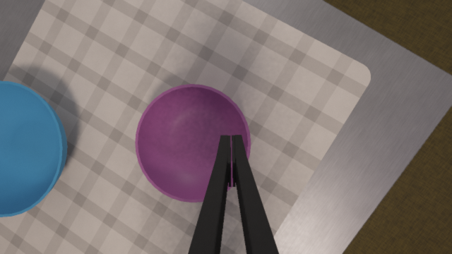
Q: lateral offset of the spot at pixel x=70, y=118 from the end effector's fingertips. Measure in inches.

Should be 8.1 inches left.

lateral delta fingertips to the bowl located at x=186, y=139
Measure in inches.

Around 2.0 inches left.

remaining gripper advance to the spot at pixel x=140, y=137, in inches?

Close to 3.1 inches.

Is the pointing axis of your fingers within 2 inches of the spot at pixel x=140, y=137? Write 1 for yes and 0 for no.

0

Tool tip moves 2 inches along its heading. Still short of the bowl located at x=186, y=139 afterwards? Write 1 for yes and 0 for no.

1

The bowl located at x=27, y=149 is on the left or the right of the end effector?

Easy: left.

Say the depth of the bowl located at x=27, y=149. Measure in inches.

It's about 11.6 inches away.

